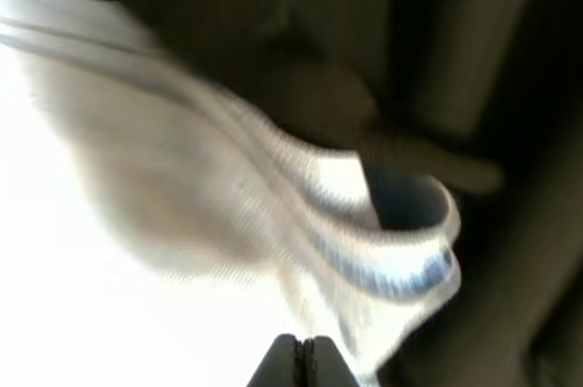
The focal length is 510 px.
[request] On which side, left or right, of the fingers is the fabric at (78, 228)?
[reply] Relative to the end effector, the fabric at (78, 228) falls on the left.
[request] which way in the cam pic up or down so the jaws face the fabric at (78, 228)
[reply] To point straight at the fabric at (78, 228), the robot's hand shifts in its camera picture up.
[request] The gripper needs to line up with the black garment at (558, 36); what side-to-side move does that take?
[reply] Compared with the fingertips, the black garment at (558, 36) sits off to the side by 5 cm right.
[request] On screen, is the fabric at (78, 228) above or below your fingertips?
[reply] In the shot, the fabric at (78, 228) is above the fingertips.
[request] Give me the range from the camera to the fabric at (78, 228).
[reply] The range from the camera to the fabric at (78, 228) is 11 cm.
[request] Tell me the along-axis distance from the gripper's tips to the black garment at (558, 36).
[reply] The black garment at (558, 36) lies ahead of the gripper tips, along the gripper axis, by 2 cm.
